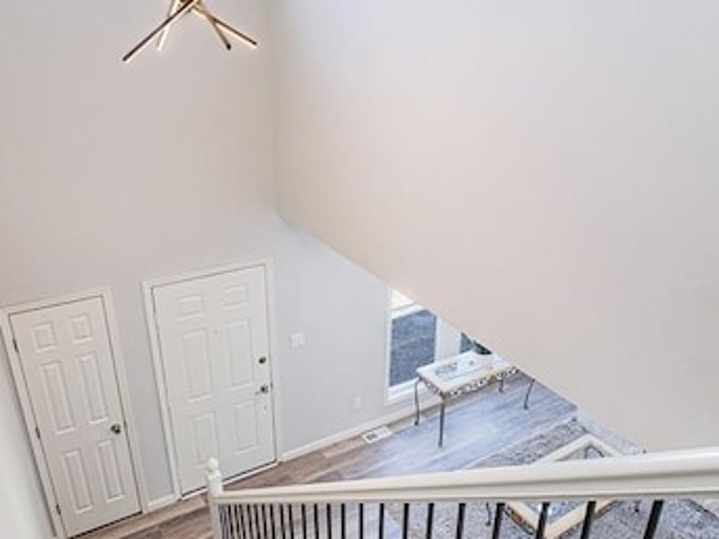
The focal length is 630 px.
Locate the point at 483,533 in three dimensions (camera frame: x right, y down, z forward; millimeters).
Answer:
(904, 1935, 4473)

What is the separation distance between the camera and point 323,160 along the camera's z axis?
13.1 feet

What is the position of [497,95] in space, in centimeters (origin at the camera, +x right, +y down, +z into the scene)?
(57, -70, 258)

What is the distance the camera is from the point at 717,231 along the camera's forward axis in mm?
1911

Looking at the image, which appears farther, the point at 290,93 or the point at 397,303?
the point at 397,303

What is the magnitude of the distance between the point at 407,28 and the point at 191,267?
7.66 ft

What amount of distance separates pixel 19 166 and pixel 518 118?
113 inches

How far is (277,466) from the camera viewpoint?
5389 mm

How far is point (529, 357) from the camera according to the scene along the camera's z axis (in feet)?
8.73

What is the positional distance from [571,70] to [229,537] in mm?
3303

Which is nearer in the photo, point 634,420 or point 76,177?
point 634,420

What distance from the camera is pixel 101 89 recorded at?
381 cm

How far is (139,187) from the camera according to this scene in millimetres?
4108

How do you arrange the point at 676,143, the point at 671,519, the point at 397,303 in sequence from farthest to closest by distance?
the point at 397,303
the point at 671,519
the point at 676,143

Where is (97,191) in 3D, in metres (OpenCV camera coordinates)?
(-1.65, -0.48, 3.98)

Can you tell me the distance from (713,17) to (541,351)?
1350mm

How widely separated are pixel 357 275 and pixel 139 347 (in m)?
1.83

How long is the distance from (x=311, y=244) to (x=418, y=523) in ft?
7.52

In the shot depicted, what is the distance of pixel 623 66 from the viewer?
2.08m

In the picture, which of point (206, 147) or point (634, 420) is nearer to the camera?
point (634, 420)

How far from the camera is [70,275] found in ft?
13.3

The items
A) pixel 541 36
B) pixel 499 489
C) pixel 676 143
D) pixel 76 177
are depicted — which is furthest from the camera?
pixel 76 177

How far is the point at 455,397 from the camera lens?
238 inches
